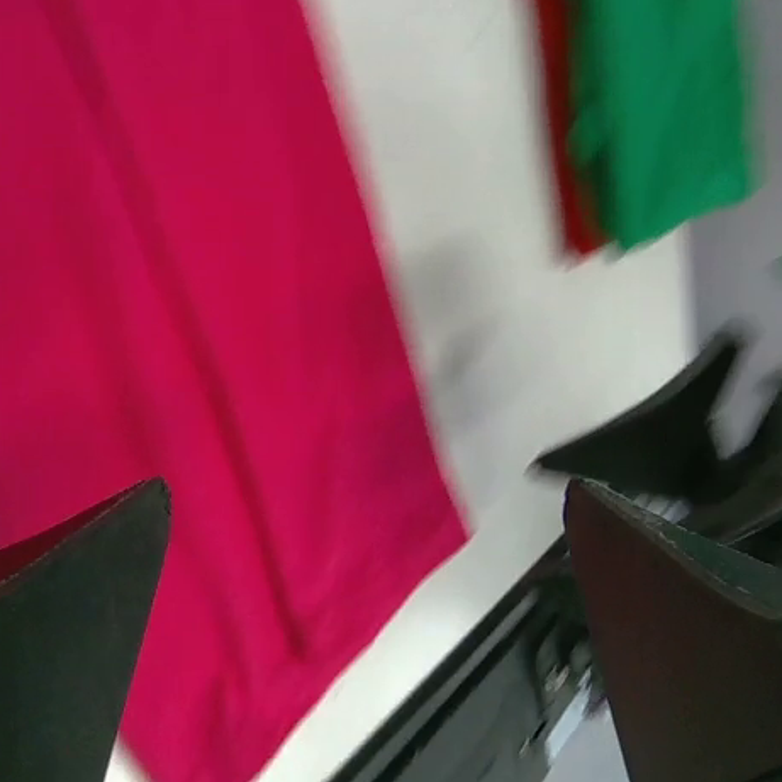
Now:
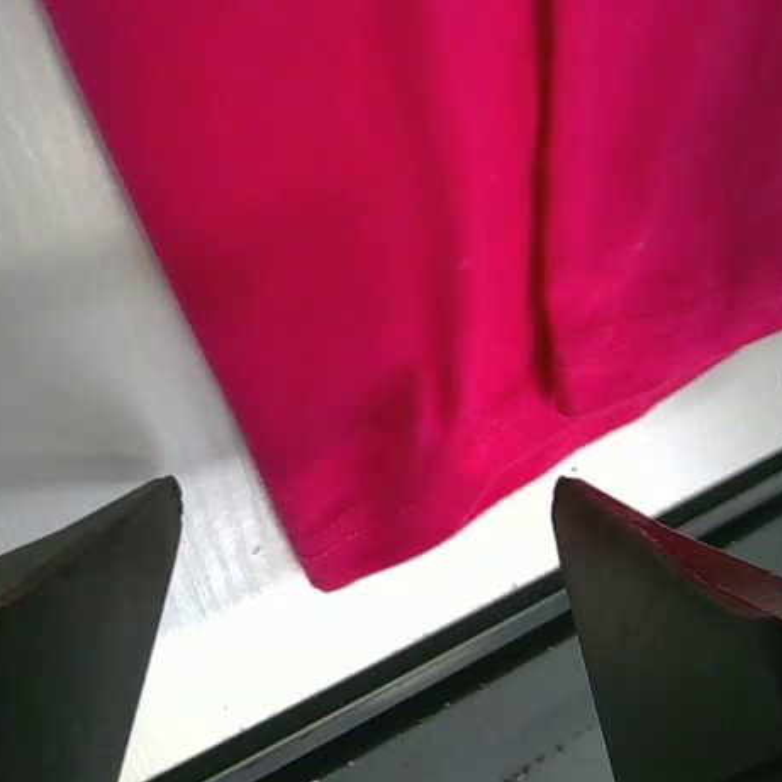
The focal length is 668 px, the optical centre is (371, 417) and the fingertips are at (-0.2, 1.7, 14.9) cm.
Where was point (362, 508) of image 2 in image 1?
[206, 771]
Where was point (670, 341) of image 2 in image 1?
[370, 601]
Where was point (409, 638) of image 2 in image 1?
out of view
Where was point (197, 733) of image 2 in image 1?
out of view
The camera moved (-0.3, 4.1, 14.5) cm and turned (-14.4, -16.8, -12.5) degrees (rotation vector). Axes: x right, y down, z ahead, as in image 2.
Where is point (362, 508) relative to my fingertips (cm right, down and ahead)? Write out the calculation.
In image 1: (206, 771)
Lens distortion: small
Corrected for the turn = (206, 771) rotated by (14.4, 16.8, 12.5) degrees = (363, 551)
Shift in y = 551 − 508 = 43 px
Pixels from centre = 551 − 417 = 134 px
Depth = (focal length × move down − pixels from centre × move ahead) ÷ shift = (668 × 4.1 − 134 × 14.5) ÷ 43 = (2738.8 − 1943) ÷ 43 = 795.8 ÷ 43 = 18.5 cm
Right of the camera = (x − centre x) × depth ÷ focal length = (362 − 371) × 18.5 ÷ 668 = -0.2 cm
Down from the camera = (y − centre y) × depth ÷ focal length = (508 − 417) × 18.5 ÷ 668 = 2.5 cm
Offset = (right, down, depth) − fingertips = (-0.2, 2.5, 18.5) − (-0.2, 1.7, 14.9) = (0.0, 0.8, 3.6) cm
Between the fingers? no
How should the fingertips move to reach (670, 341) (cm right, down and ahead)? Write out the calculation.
In image 1: (370, 601)
Lens distortion: small
Corrected for the turn = (370, 601) rotated by (14.4, 16.8, 12.5) degrees = (545, 449)
Shift in x = 545 − 670 = -125 px
Pixels from centre = 545 − 371 = 174 px
Depth = (focal length × move right − pixels from centre × move ahead) ÷ shift = (668 × (-0.3) − 174 × 14.5) ÷ (-125) = (-200.4 − 2523) ÷ (-125) = -2723.4 ÷ (-125) = 21.8 cm
Right of the camera = (x − centre x) × depth ÷ focal length = (670 − 371) × 21.8 ÷ 668 = 9.8 cm
Down from the camera = (y − centre y) × depth ÷ focal length = (341 − 417) × 21.8 ÷ 668 = -2.5 cm
Offset = (right, down, depth) − fingertips = (9.8, -2.5, 21.8) − (-0.2, 1.7, 14.9) = (10.0, -4.2, 6.9) cm
Between the fingers? no
